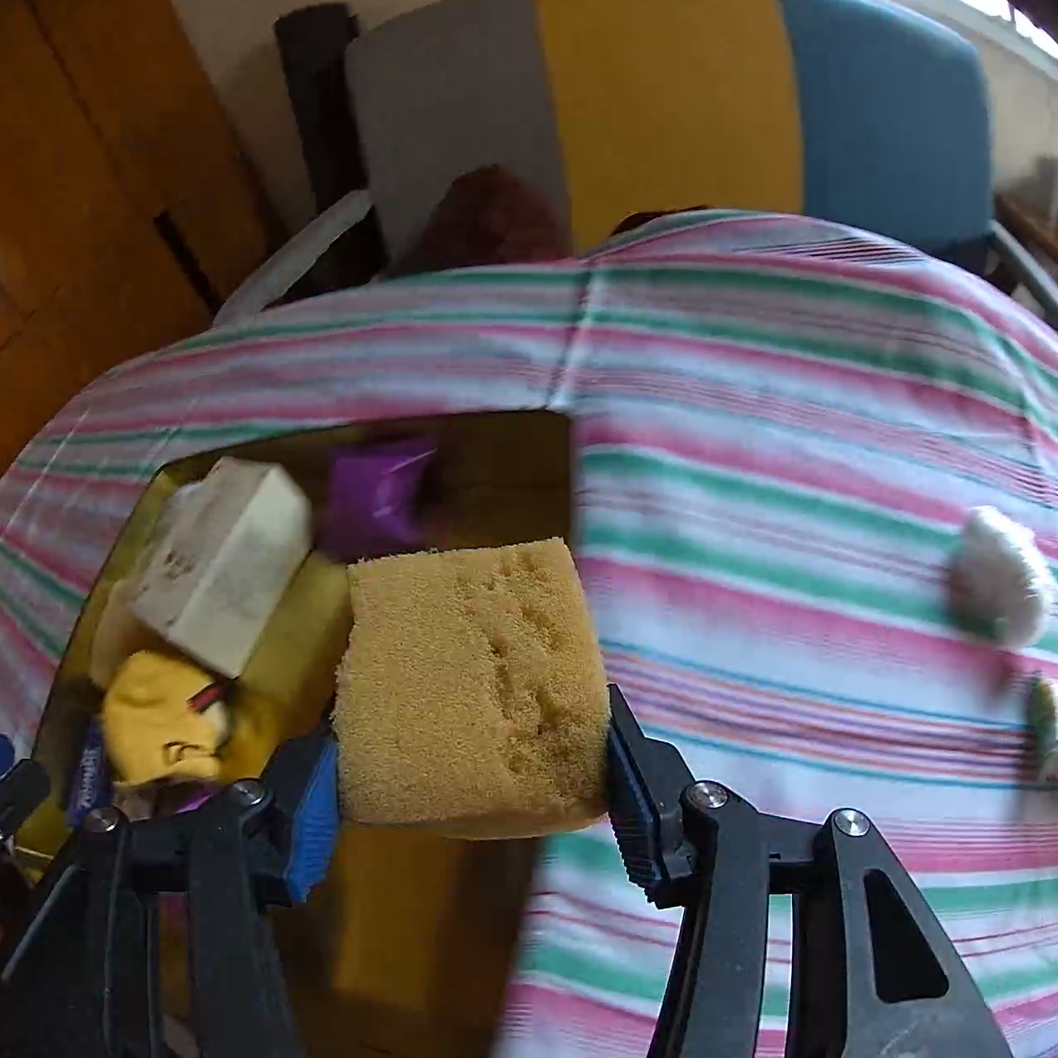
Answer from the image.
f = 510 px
For my depth test, please say which of the purple snack packet located at (370, 519) and the gold tray located at (388, 966) is the farther object. Answer: purple snack packet
What would you say the width of the sponge located at (471, 699) is in centimetres? Round it. Just the number. Answer: 6
What depth would a depth sensor at the camera report for the sponge located at (471, 699) in centimetres? Round it. Just the number. Answer: 11
